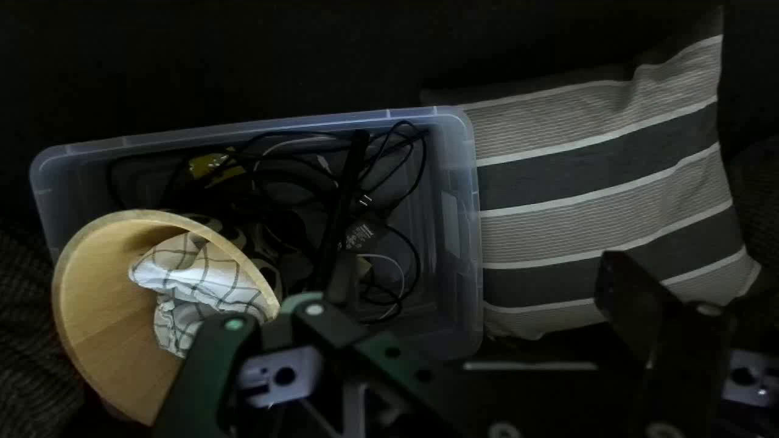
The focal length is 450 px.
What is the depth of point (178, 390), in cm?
8.7
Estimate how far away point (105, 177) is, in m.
0.681
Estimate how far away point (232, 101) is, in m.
0.727
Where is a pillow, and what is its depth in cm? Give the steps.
Pixel: (599, 162)
Edge pixels: (480, 223), (720, 156)
Size in pixels = √((720 - 480)² + (223 - 156)²) = 249 px
True size ≈ 37.7 cm
Depth = focal length · true size / size in pixels = 450 · 37.7 / 249 = 68.1 cm
